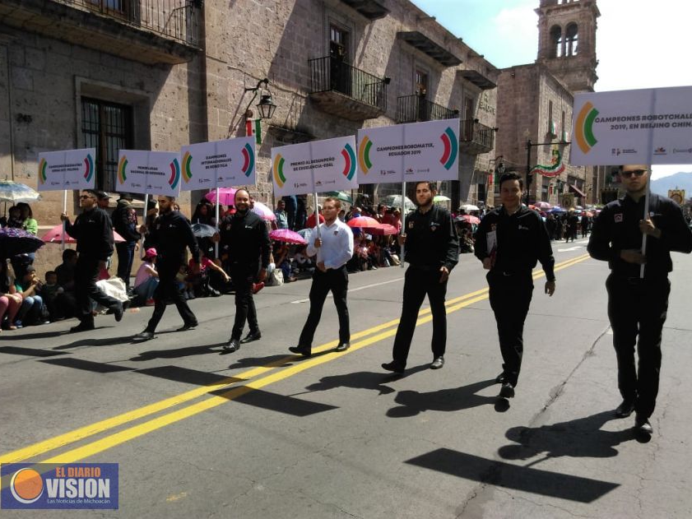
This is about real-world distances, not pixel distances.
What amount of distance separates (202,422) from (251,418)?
1.18ft

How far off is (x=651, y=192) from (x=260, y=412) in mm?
3427

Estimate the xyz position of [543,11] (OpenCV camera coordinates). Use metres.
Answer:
(22.74, -28.62, 62.71)

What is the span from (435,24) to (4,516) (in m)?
28.7

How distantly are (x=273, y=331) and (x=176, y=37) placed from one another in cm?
1032

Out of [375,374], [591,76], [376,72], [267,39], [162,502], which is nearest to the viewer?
[162,502]

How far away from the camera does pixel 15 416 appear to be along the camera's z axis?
4119 mm

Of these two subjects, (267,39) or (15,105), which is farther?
(267,39)

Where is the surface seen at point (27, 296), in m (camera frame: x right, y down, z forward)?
(-4.62, 0.54, 7.89)

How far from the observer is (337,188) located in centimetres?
684

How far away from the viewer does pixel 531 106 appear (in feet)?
140

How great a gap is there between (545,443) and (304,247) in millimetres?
10987

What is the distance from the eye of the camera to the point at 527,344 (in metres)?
6.55

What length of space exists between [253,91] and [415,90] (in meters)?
11.6

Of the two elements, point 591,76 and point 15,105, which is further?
point 591,76

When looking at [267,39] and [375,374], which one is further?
[267,39]

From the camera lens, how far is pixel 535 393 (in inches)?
188

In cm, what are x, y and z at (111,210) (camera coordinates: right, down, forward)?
(-565, -117, 1308)

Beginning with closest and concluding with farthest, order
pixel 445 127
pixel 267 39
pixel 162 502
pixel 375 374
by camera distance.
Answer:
pixel 162 502 → pixel 375 374 → pixel 445 127 → pixel 267 39

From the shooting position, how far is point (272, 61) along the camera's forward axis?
18057mm

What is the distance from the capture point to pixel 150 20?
45.0 feet

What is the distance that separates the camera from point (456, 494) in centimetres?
304

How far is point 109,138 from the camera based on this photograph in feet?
45.1
